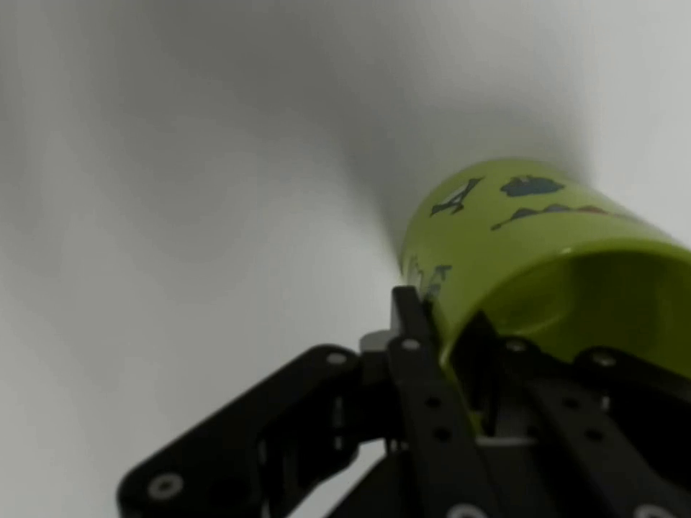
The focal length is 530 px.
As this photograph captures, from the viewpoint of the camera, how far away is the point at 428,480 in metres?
0.076

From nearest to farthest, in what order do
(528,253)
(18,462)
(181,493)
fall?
(181,493) < (528,253) < (18,462)

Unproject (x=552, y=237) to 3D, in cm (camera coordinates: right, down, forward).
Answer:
(5.5, -0.6, 14.0)

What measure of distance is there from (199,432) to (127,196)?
0.492ft

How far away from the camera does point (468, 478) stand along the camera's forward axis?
0.252 feet

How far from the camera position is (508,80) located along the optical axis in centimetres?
20.2

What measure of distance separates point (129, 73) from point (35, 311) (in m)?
0.119

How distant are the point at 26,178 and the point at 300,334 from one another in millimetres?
133

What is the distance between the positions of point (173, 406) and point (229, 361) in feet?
0.131

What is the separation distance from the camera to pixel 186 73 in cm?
20.0

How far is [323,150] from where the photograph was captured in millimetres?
212

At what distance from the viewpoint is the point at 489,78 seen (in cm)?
20.1

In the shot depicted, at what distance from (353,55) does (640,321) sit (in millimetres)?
141

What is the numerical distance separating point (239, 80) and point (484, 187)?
0.329ft

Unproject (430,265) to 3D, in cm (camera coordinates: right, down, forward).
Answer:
(2.8, 0.2, 17.1)

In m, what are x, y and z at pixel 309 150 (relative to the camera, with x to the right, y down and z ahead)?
(-0.015, -0.044, 0.212)

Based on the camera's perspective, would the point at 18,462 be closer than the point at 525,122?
No

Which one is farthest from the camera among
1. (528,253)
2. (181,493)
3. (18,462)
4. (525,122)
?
(18,462)

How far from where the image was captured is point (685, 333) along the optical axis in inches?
6.56

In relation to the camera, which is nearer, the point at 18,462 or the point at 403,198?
the point at 403,198

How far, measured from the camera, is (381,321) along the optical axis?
24.3cm

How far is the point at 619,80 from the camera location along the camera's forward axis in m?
0.202
